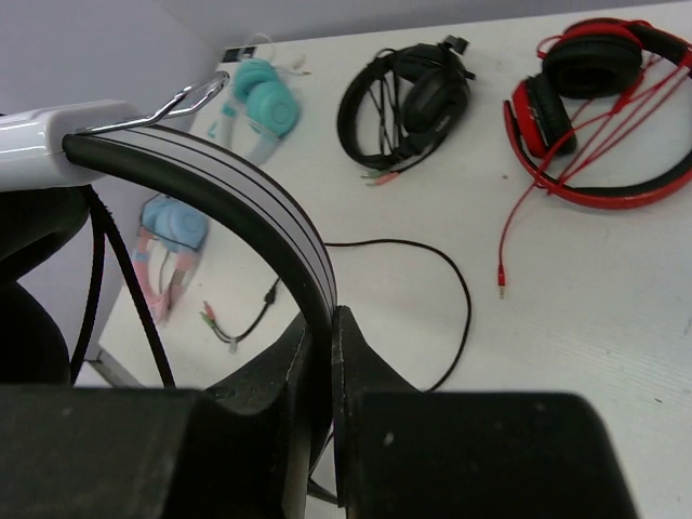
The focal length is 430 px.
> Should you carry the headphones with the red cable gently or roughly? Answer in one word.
Gently
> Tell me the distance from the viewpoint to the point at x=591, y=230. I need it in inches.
16.6 inches
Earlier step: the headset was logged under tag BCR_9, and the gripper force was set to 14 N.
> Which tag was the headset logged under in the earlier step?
The headset was logged under tag BCR_9.
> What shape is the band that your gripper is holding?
It is a curved arc.
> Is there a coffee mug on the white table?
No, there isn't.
